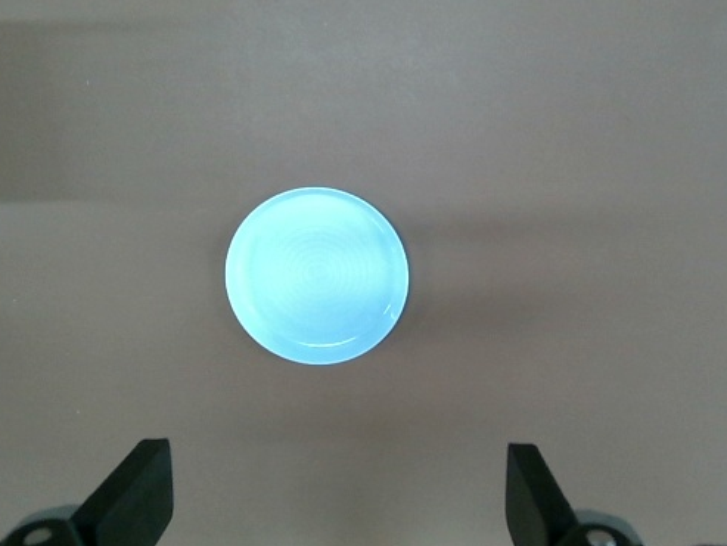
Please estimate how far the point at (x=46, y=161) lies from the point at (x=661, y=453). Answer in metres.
About 0.729 metres.

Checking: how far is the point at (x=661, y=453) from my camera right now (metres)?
About 0.634 metres from the camera.

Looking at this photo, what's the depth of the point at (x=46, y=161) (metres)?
The depth is 0.580 metres.

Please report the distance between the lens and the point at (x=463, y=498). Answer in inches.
25.8 inches from the camera.

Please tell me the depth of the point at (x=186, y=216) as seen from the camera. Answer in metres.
Depth: 0.589 metres.

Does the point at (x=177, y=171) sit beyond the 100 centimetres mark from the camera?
no

